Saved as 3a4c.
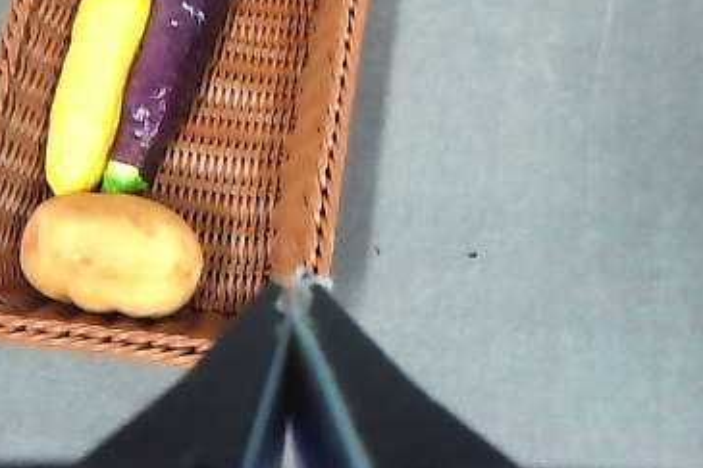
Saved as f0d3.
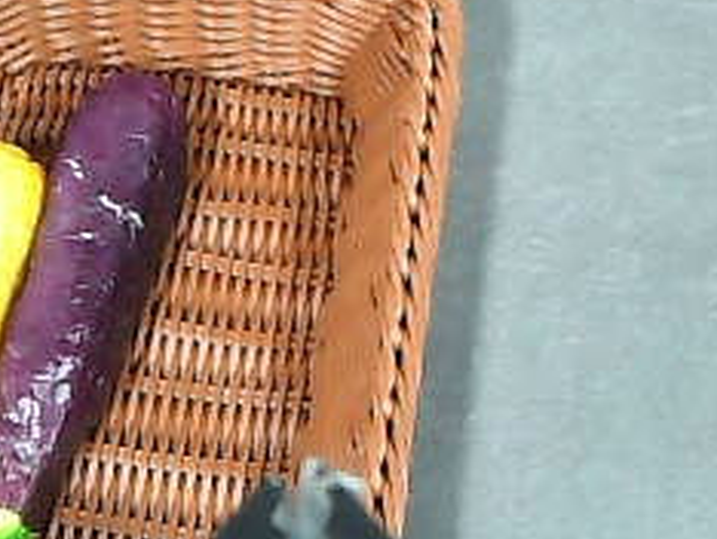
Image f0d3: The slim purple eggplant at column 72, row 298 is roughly 3.6 cm across.
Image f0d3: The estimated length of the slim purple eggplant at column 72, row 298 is 14.3 cm.
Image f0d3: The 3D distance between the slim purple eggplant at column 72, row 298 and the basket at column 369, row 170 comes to 10.3 cm.
